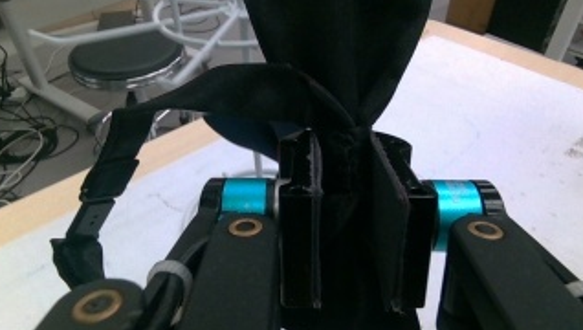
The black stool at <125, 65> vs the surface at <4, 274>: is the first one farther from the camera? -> yes
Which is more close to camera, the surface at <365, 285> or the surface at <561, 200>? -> the surface at <365, 285>
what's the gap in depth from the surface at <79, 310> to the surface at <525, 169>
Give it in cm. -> 36.4 cm
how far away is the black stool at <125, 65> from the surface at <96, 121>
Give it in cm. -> 52.5 cm
